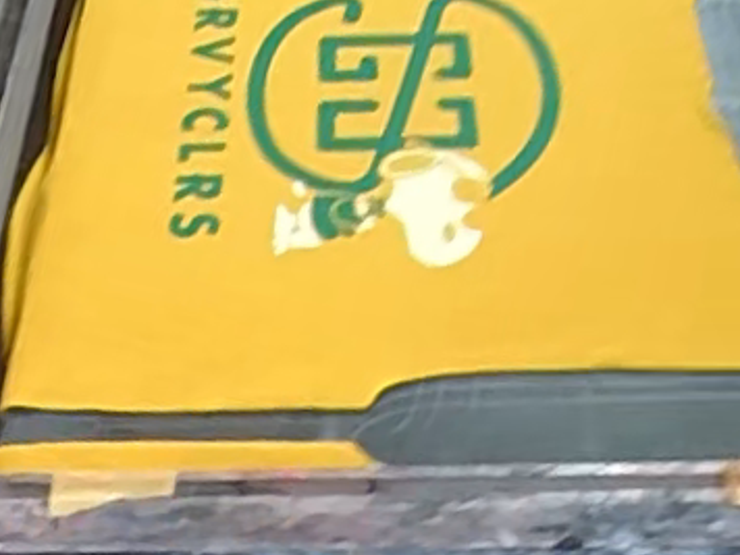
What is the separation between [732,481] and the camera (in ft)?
1.71

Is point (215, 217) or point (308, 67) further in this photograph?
point (308, 67)

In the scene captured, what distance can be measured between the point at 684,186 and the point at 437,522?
10.63 inches

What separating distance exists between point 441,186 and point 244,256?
0.12m

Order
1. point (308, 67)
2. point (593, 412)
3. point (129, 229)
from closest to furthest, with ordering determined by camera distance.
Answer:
point (593, 412) < point (129, 229) < point (308, 67)

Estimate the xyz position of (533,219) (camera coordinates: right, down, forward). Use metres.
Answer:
(0.091, -0.032, 0.650)

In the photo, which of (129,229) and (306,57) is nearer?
(129,229)

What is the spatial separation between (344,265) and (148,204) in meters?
0.12

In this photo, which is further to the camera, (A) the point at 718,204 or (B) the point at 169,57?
(B) the point at 169,57

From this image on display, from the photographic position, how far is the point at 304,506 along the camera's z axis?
1.679ft

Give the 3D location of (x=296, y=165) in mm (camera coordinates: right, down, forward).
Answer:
(-43, -65, 668)

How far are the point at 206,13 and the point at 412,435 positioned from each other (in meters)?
0.35

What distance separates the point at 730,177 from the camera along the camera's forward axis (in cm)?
67.9

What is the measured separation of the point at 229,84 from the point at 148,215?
0.11 m

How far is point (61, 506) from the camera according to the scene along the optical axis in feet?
1.68

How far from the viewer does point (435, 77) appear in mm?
724

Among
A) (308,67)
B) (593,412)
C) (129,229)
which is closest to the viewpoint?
(593,412)

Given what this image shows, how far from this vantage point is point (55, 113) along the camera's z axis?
0.72 metres

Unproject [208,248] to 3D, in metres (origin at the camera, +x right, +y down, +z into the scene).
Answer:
(-0.090, -0.016, 0.639)

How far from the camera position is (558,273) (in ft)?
2.04

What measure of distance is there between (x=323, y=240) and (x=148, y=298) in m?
0.10

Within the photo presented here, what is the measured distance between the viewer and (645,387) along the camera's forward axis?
58.4cm

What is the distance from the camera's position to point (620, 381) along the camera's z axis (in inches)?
23.02
